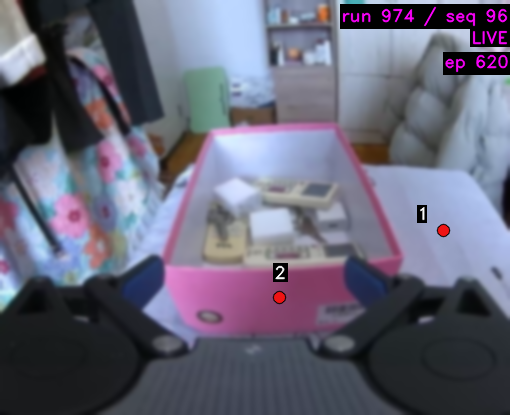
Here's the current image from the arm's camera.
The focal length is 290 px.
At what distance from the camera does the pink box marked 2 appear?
Around 23.5 centimetres.

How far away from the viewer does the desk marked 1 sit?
Around 38.0 centimetres.

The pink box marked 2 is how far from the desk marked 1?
Around 30.5 centimetres.

